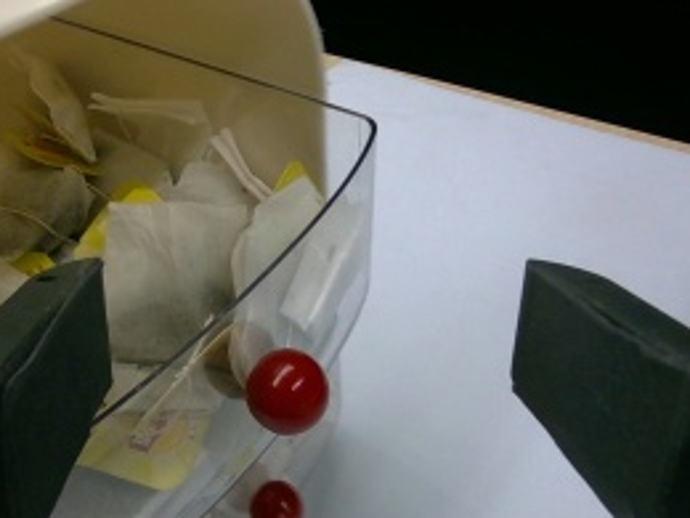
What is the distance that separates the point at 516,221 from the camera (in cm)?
35.8

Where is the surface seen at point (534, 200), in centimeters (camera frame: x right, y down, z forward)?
(11.4, -3.6, 37.1)

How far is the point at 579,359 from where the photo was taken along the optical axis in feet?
0.29

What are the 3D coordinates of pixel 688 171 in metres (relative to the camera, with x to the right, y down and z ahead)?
(0.211, -0.055, 0.387)

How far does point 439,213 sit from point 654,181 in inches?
5.28

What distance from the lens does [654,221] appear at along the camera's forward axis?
0.35m

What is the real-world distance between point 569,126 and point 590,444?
38.4 centimetres

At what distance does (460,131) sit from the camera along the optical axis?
0.43 metres

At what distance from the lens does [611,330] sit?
8.1 centimetres

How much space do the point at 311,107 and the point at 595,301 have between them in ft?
0.29

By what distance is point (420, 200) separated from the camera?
14.75 inches

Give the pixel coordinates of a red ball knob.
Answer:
(285, 389)

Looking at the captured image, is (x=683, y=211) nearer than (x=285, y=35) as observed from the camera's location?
No

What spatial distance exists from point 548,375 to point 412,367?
0.20m

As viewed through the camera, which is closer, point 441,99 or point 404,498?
point 404,498

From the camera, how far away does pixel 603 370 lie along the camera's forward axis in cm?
8.3

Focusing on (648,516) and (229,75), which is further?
(229,75)

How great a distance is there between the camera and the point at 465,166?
15.75 inches
